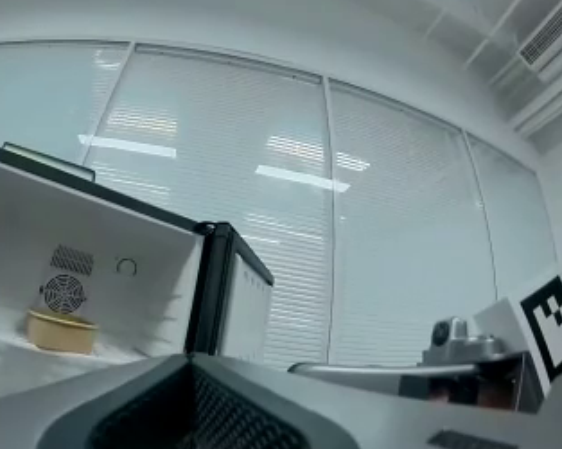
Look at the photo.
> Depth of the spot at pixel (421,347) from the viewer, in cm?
119.2 centimeters
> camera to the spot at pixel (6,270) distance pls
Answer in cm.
33.7 centimeters
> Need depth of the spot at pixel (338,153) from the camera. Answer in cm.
135.6 centimeters
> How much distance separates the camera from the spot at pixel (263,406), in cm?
7.2 centimeters
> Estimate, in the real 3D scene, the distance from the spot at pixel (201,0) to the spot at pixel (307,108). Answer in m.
1.046 meters
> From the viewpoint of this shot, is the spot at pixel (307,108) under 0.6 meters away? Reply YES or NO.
NO
